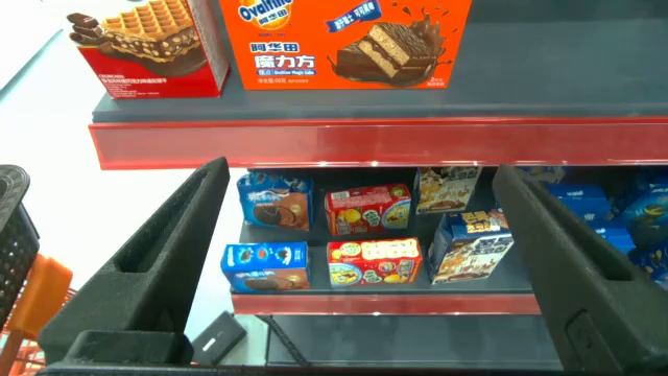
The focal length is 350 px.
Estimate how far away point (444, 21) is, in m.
0.239
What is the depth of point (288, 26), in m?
0.247
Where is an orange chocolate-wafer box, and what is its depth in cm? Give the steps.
Pixel: (346, 43)
Edge pixels: (232, 44), (458, 44)
Apparent size = 458 - 232 = 226 px
Real size: about 17.0 cm
Depth = focal length * real size / apparent size = 350 * 17.0 / 226 = 26.3 cm
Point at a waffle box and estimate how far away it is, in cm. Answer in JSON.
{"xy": [146, 47], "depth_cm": 25.2}
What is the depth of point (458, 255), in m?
0.530
